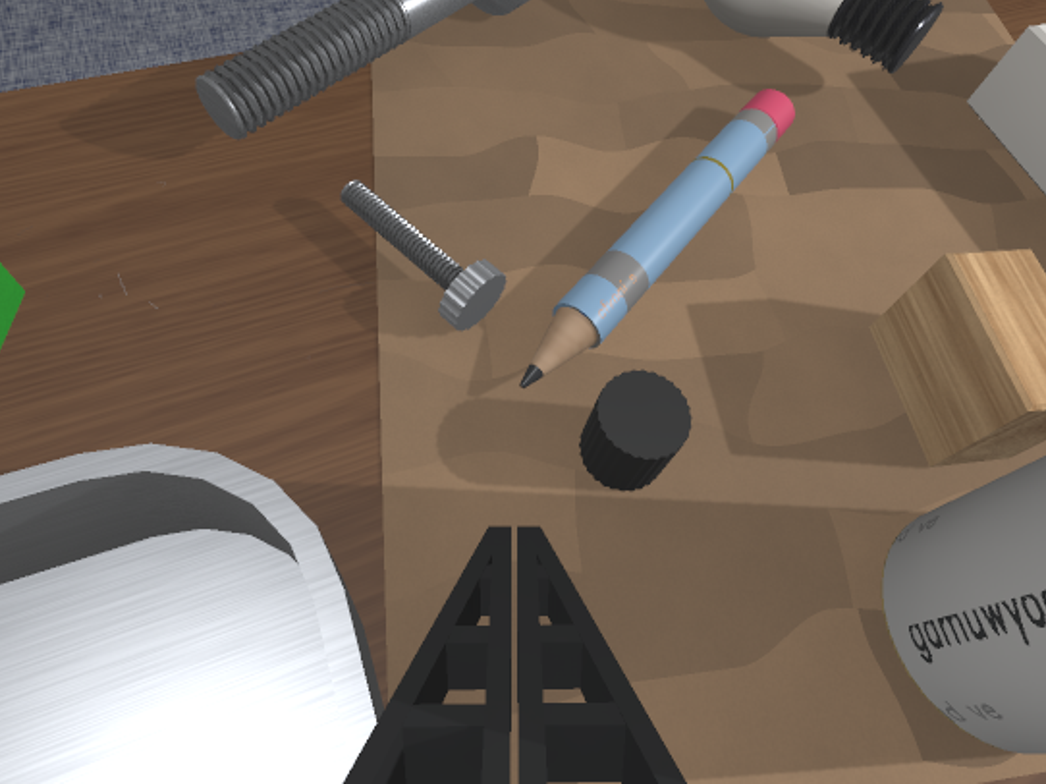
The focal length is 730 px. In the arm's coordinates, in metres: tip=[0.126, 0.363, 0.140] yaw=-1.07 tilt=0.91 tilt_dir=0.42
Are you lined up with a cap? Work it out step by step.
Cap: pixel (633, 429)
Where the gripper would land if it went straight down: (495, 588)
Error right in the picture ~ 0.029 m
Error up in the picture ~ 0.030 m
Picture right, in the arm's axes = (cos(yaw), sin(yaw)) = (cos(-1.07), sin(-1.07)) = (0.480, -0.877)
Picture up, in the arm's axes = (-sin(yaw), cos(yaw)) = (0.877, 0.480)
Move = error right * picture right + error up * picture up = 0.029 * (0.480, -0.877) + 0.030 * (0.877, 0.480) = (0.040, -0.011) m
New position = tip + move = (0.126, 0.363) + (0.040, -0.011) = (0.166, 0.352) m
Length of the move = sqrt(0.040**2 + (-0.011)**2) = 0.041 m
Lined up (within 0.02 m)? 0.041 >= 0.02, so no
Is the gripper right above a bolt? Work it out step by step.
Bolt: pixel (462, 286)
Where the gripper would land if it went straight down: (495, 588)
Error right in the picture ~ -0.010 m
Error up in the picture ~ 0.069 m
Picture right, in the arm's axes = (cos(yaw), sin(yaw)) = (cos(-1.07), sin(-1.07)) = (0.480, -0.877)
Picture up, in the arm's axes = (-sin(yaw), cos(yaw)) = (0.877, 0.480)
Move = error right * picture right + error up * picture up = -0.010 * (0.480, -0.877) + 0.069 * (0.877, 0.480) = (0.056, 0.042) m
New position = tip + move = (0.126, 0.363) + (0.056, 0.042) = (0.182, 0.405) m
Length of the move = sqrt(0.056**2 + 0.042**2) = 0.070 m
Lined up (within 0.02 m)? 0.070 >= 0.02, so no
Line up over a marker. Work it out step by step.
Marker: pixel (660, 234)
Where the gripper would land if it went straight down: (495, 588)
Error right in the picture ~ 0.045 m
Error up in the picture ~ 0.092 m
Picture right, in the arm's axes = (cos(yaw), sin(yaw)) = (cos(-1.07), sin(-1.07)) = (0.480, -0.877)
Picture up, in the arm's axes = (-sin(yaw), cos(yaw)) = (0.877, 0.480)
Move = error right * picture right + error up * picture up = 0.045 * (0.480, -0.877) + 0.092 * (0.877, 0.480) = (0.102, 0.005) m
New position = tip + move = (0.126, 0.363) + (0.102, 0.005) = (0.228, 0.368) m
Length of the move = sqrt(0.102**2 + 0.005**2) = 0.102 m
Lined up to begin with (within 0.02 m)? 0.102 >= 0.02, so no
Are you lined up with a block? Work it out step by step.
Block: pixel (989, 358)
Where the gripper would land if it went straight down: (495, 588)
Error right in the picture ~ 0.112 m
Error up in the picture ~ 0.046 m
Picture right, in the arm's axes = (cos(yaw), sin(yaw)) = (cos(-1.07), sin(-1.07)) = (0.480, -0.877)
Picture up, in the arm's axes = (-sin(yaw), cos(yaw)) = (0.877, 0.480)
Move = error right * picture right + error up * picture up = 0.112 * (0.480, -0.877) + 0.046 * (0.877, 0.480) = (0.094, -0.076) m
New position = tip + move = (0.126, 0.363) + (0.094, -0.076) = (0.220, 0.287) m
Length of the move = sqrt(0.094**2 + (-0.076)**2) = 0.121 m
Lined up (within 0.02 m)? 0.121 >= 0.02, so no
